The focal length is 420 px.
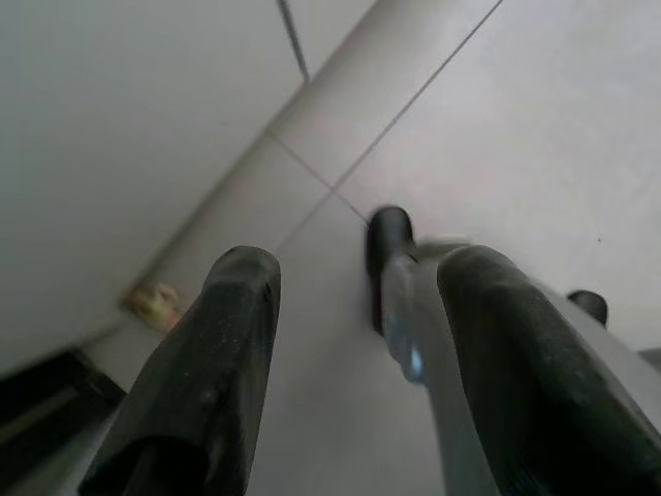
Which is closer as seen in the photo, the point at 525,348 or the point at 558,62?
the point at 525,348

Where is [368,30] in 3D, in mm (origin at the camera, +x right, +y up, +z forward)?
(48, 306, 589)

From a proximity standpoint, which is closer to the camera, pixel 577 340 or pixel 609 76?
pixel 577 340

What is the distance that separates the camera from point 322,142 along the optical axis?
609mm

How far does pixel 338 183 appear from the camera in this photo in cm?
61.6

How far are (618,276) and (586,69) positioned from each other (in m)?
0.293

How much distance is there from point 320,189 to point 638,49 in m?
0.477

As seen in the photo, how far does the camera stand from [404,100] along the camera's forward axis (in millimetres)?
598

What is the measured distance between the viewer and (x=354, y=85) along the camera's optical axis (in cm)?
59.9

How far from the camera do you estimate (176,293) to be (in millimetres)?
626

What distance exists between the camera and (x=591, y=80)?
1.901 ft

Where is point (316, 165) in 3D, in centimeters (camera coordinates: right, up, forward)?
(-2.6, 11.9, 61.4)

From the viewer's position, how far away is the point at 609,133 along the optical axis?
58.3 cm

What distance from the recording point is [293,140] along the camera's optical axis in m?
0.609

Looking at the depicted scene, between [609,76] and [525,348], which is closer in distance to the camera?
[525,348]

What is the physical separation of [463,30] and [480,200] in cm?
23.9

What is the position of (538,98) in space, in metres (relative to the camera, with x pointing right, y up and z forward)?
(0.287, 0.209, 0.586)

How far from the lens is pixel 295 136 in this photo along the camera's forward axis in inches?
23.96

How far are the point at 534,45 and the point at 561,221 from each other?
0.814 feet

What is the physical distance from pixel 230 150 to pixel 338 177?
6.47 inches

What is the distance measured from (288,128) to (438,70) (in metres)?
0.227
